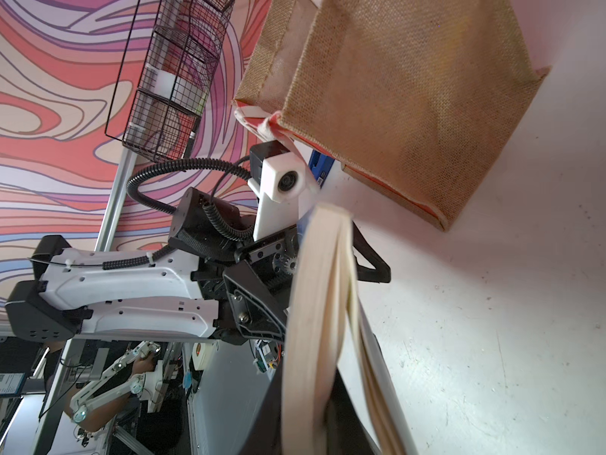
Is the spot at (410, 227) nearer the camera than the spot at (514, 236), or is it the reverse? Reply in plain English.
The spot at (514, 236), by the look of it.
From the camera's viewpoint, is the spot at (548, 330) closer in than the spot at (371, 33)?
no
Which sits closer to the camera, the spot at (589, 80) or the spot at (249, 432), in this frame? Reply in plain English.
The spot at (249, 432), by the look of it.
Estimate the camera's range to the spot at (394, 96). Give it in cm. Reply in plain English.
The camera is 22.2 centimetres from the spot at (394, 96).
